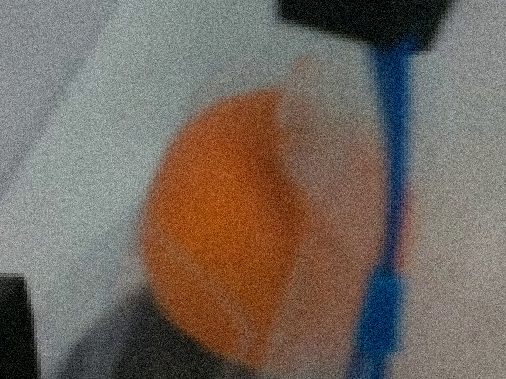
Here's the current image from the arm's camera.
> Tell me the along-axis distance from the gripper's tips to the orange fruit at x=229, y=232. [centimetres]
around 10.8 cm
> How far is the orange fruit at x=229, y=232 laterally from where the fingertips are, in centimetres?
left: 2.4 cm
